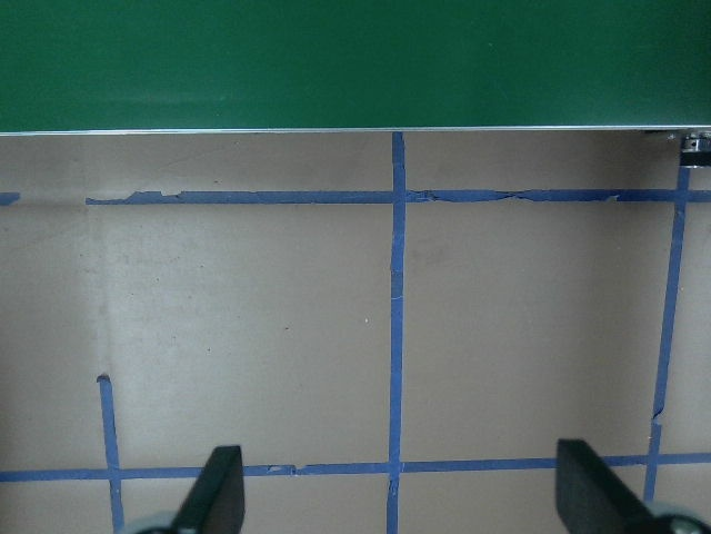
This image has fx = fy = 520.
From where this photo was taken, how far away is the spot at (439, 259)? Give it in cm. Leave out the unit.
43.1

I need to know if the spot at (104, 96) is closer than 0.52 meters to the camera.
Yes

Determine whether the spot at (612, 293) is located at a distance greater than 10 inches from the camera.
Yes

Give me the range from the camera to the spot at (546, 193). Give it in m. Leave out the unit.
0.424

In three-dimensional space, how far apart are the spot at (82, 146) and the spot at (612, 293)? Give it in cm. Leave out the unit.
45.1

